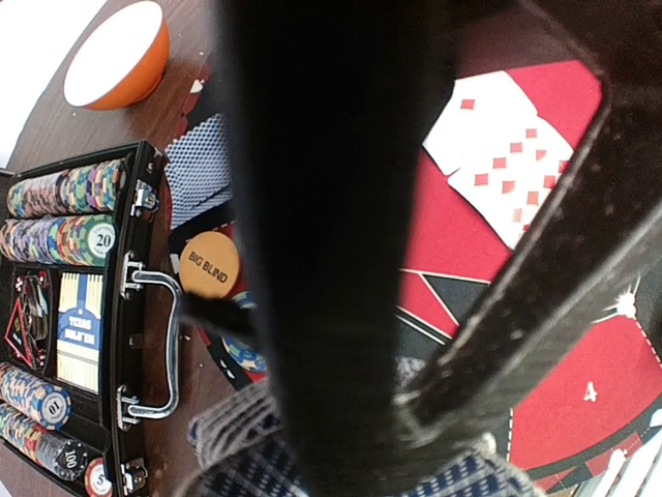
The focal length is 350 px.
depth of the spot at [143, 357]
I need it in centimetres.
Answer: The depth is 22.7 centimetres.
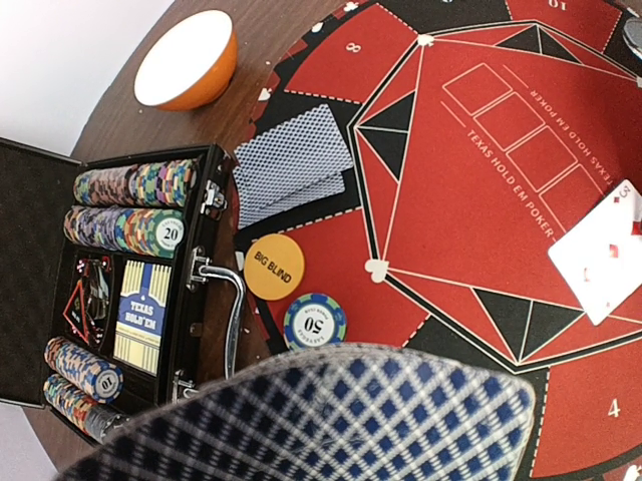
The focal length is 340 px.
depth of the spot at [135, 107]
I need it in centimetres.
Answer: The depth is 35.2 centimetres.
